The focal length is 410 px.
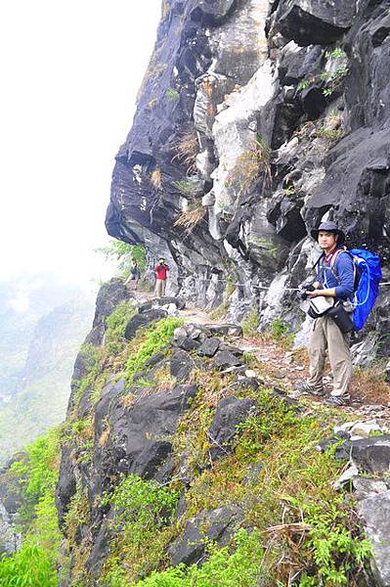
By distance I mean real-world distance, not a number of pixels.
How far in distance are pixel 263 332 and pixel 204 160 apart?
7.74m

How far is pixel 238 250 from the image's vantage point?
11.4 metres

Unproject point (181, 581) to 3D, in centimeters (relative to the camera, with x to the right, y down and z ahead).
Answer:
(-12, 244, 349)

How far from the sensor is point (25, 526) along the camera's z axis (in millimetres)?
19891

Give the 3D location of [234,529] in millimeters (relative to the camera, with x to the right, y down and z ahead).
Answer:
(368, 2224, 3875)

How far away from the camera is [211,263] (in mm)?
16047

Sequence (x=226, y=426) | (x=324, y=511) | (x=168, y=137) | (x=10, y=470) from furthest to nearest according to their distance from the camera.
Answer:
1. (x=10, y=470)
2. (x=168, y=137)
3. (x=226, y=426)
4. (x=324, y=511)

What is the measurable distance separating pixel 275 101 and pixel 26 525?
2127cm

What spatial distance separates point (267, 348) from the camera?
8.42 m

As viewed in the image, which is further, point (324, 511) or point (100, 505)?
point (100, 505)

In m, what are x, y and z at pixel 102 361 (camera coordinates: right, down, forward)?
(-3.69, 2.70, 16.36)

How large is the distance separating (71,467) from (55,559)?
216 cm

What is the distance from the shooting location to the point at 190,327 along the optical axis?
28.4ft

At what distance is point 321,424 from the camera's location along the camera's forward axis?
452 centimetres

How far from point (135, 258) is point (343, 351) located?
21.8 meters

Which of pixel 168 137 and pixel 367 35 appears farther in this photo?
pixel 168 137

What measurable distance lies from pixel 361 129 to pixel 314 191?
139cm

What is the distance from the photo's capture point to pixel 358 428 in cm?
405

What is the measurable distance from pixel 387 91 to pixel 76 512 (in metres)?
9.75

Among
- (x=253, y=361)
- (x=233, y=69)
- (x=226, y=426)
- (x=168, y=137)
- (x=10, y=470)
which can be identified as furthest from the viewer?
(x=10, y=470)

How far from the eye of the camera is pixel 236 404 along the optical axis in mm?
5336

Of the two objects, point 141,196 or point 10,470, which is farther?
point 10,470

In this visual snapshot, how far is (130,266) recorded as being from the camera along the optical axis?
28.3 meters
